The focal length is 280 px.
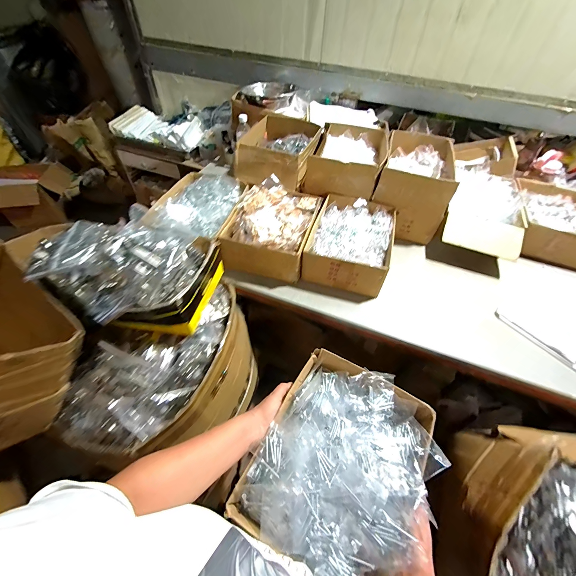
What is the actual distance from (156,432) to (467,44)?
1581 millimetres

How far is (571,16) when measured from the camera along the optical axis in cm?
88.0

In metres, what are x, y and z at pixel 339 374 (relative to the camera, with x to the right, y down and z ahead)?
(0.105, 0.176, 0.561)

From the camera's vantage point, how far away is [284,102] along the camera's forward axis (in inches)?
45.75

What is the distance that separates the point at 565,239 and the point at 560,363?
441 mm

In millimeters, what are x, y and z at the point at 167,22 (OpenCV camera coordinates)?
(-591, -1304, 1364)

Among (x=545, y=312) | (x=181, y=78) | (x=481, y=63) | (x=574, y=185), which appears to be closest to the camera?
(x=545, y=312)

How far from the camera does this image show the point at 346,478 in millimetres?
428

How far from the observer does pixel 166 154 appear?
144.7 cm

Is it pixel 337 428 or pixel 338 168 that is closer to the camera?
pixel 337 428

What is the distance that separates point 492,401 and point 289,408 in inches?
43.26

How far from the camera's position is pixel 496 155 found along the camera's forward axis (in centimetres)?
115.7

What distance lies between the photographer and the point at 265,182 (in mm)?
969

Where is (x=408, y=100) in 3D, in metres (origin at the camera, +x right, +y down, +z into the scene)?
(0.519, -0.808, 1.194)

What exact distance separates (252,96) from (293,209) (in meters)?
0.656

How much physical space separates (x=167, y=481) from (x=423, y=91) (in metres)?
1.521

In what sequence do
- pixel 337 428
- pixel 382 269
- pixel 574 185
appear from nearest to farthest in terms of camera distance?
pixel 337 428 < pixel 382 269 < pixel 574 185

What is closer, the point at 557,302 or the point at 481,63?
the point at 557,302

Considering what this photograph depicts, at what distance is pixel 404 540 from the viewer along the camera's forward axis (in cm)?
38.6

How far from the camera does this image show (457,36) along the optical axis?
1025 mm

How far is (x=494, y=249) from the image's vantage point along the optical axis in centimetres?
90.4

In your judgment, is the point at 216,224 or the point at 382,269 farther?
the point at 216,224

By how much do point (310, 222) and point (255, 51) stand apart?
0.991 meters
